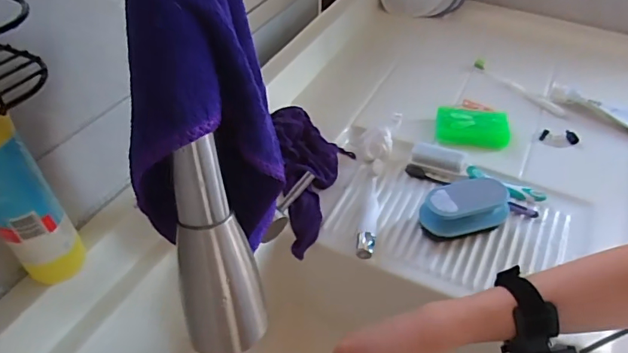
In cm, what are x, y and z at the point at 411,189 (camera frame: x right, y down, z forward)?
(13.8, 1.9, 66.3)

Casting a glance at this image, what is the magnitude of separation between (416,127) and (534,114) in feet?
0.651

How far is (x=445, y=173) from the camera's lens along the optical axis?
667 mm

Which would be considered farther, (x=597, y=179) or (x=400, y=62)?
(x=400, y=62)

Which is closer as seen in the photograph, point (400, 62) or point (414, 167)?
point (414, 167)

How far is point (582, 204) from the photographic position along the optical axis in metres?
0.631

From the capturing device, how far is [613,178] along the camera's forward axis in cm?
65.6

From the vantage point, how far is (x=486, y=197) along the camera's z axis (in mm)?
574

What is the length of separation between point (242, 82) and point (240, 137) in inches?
1.13

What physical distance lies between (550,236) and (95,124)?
0.555m

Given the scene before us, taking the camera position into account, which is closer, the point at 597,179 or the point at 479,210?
the point at 479,210

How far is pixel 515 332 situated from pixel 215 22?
1.178ft

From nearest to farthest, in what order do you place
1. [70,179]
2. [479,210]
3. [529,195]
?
1. [70,179]
2. [479,210]
3. [529,195]

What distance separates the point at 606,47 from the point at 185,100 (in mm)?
939

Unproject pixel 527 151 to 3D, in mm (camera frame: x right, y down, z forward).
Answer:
(321, -37, 699)

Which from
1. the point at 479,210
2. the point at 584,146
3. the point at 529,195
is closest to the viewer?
the point at 479,210

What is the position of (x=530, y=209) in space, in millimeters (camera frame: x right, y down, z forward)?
(290, 44, 626)

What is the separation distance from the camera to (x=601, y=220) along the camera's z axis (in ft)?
2.024

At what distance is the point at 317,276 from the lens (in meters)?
0.693

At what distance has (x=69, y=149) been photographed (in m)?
0.485

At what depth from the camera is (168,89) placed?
196 millimetres

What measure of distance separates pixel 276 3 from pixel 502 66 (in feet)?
1.369

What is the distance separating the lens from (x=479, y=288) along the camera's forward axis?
54.6 centimetres
